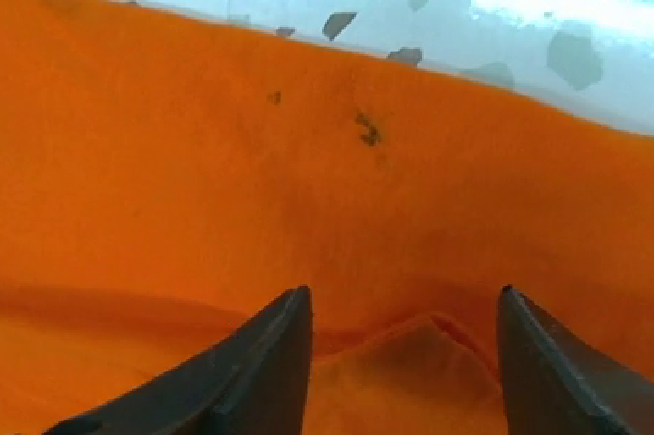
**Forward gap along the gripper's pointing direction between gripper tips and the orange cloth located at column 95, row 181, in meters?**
0.052 m.

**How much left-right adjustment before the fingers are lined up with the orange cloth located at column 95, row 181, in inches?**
3.6 in left.

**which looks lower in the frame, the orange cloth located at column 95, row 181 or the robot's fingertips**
The robot's fingertips.

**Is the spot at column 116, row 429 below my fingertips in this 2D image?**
Yes.

